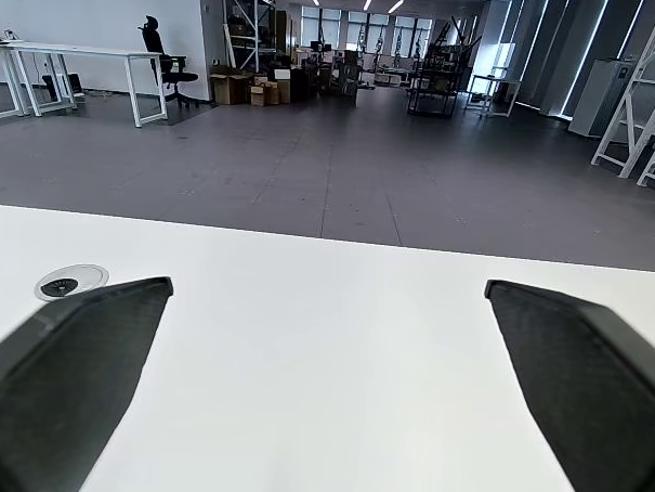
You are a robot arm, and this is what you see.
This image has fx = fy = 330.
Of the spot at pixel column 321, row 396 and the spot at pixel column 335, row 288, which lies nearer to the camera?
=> the spot at pixel column 321, row 396
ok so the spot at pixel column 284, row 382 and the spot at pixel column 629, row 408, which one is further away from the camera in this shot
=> the spot at pixel column 284, row 382
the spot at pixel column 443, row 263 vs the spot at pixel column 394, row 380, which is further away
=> the spot at pixel column 443, row 263
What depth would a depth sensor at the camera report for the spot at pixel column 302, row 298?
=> ~12.5 inches
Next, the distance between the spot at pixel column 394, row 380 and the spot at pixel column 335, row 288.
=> ~4.6 inches
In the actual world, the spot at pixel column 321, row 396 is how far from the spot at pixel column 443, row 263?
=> ~9.4 inches
